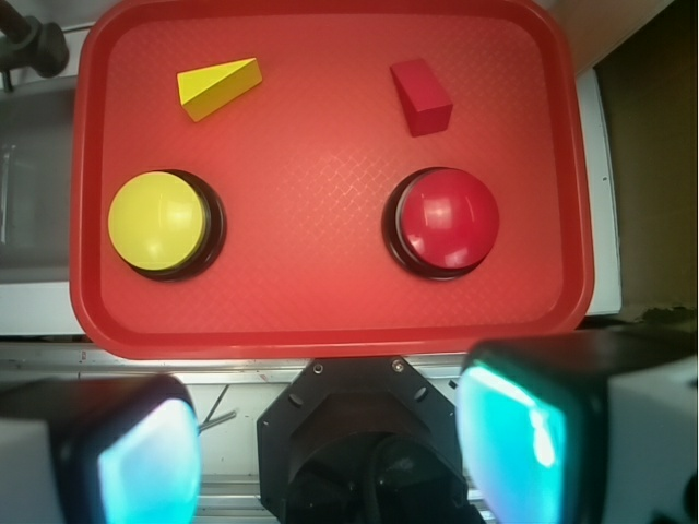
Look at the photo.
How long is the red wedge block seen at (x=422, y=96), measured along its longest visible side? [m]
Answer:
~0.061 metres
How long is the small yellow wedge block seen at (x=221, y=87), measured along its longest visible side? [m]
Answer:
~0.066 metres
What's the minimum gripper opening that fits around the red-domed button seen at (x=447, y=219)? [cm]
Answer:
~7.6 centimetres
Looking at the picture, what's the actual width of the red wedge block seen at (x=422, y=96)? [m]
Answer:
~0.033 metres
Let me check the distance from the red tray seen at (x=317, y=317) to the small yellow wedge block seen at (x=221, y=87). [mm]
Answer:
~191 millimetres
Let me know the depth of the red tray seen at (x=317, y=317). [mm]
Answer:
~281 millimetres
